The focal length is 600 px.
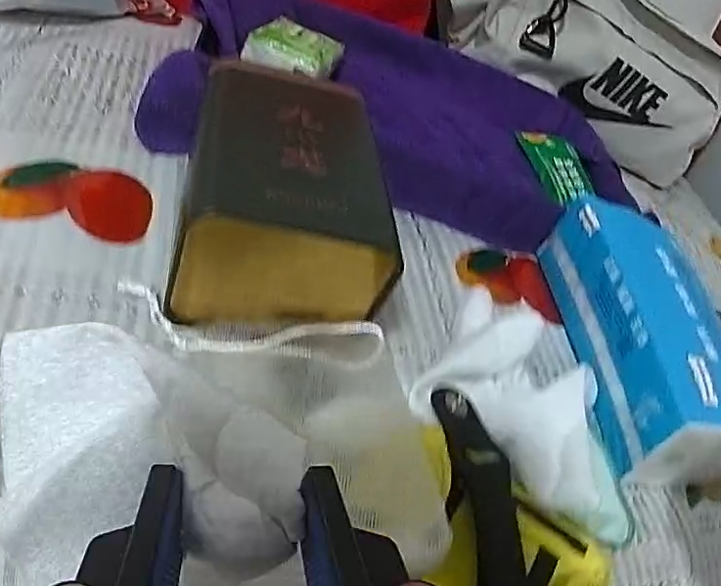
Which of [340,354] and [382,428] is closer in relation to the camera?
[382,428]

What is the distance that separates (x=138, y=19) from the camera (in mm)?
403

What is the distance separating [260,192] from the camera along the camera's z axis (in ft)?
0.674

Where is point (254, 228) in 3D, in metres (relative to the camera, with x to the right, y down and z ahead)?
(-0.035, -0.022, 0.199)

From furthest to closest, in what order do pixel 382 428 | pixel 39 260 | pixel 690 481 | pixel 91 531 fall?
pixel 690 481, pixel 39 260, pixel 382 428, pixel 91 531

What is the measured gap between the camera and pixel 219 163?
20.9cm

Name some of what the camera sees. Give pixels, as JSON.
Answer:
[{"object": "yellow mesh bag", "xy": [534, 538]}, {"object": "white mesh pouch", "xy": [250, 465]}]

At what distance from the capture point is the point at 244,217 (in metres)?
0.196

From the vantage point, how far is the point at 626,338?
0.934 feet

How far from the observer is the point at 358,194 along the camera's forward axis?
8.90 inches

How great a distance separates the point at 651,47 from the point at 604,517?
18.64 inches

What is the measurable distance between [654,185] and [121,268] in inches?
22.73

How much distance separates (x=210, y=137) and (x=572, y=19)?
1.354ft

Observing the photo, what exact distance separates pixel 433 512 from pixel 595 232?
0.208 m

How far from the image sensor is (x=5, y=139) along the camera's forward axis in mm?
263

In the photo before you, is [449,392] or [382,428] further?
[449,392]

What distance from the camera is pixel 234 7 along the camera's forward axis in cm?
41.9

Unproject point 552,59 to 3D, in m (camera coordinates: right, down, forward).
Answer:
(0.180, -0.209, 0.498)
